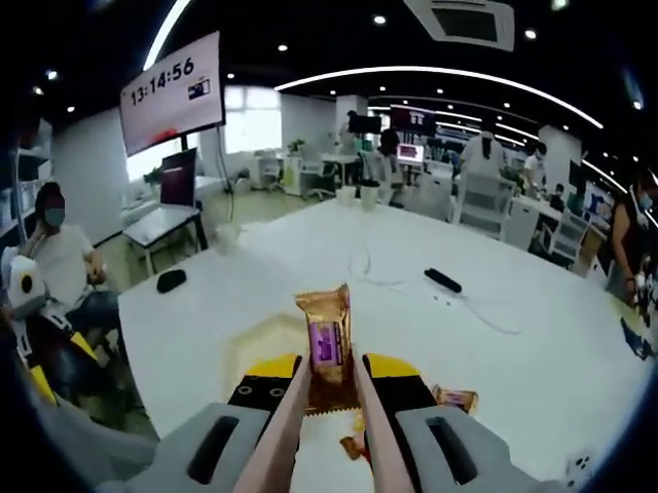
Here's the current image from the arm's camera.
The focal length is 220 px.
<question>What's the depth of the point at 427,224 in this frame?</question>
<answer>about 0.89 m</answer>
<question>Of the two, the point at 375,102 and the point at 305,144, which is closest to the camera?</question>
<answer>the point at 305,144</answer>
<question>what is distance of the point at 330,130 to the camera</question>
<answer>about 5.78 m</answer>
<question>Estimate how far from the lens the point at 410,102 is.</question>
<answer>about 4.86 m</answer>
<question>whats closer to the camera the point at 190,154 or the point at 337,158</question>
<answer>the point at 190,154</answer>
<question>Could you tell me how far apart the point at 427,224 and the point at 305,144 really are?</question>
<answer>about 3.33 m</answer>
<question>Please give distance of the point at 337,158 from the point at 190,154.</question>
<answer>about 3.21 m</answer>
